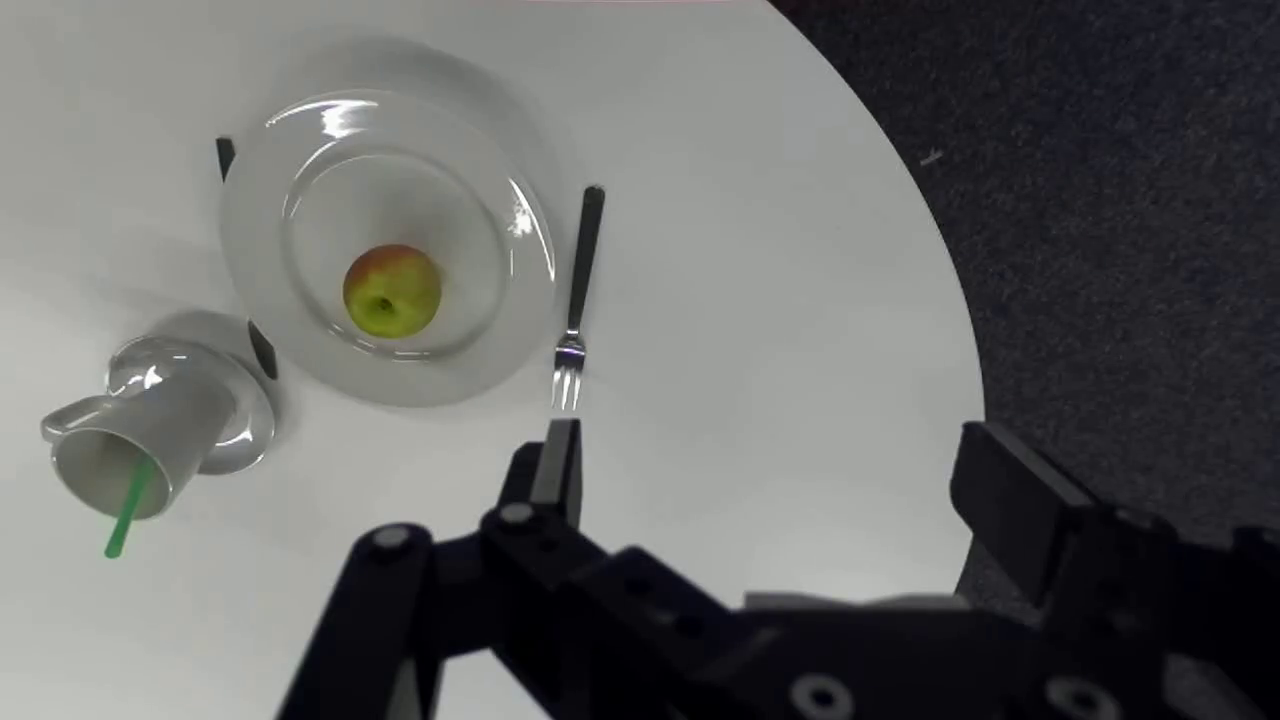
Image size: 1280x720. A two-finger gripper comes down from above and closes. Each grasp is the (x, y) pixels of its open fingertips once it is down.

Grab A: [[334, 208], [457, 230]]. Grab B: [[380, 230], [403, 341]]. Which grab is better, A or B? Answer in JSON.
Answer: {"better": "B", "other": "misses"}

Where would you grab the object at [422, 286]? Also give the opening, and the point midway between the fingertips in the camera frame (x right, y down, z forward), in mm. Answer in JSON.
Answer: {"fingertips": [[349, 246], [441, 327]], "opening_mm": 87, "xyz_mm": [-174, -53, 511]}

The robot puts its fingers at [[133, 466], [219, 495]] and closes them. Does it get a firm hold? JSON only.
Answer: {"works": true}

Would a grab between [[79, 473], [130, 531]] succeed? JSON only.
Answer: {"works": false, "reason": "slips"}

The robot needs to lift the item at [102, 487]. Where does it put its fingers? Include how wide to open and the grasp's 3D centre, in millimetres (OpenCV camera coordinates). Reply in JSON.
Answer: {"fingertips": [[65, 534], [168, 530]], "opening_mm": 67, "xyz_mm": [-319, 108, 426]}

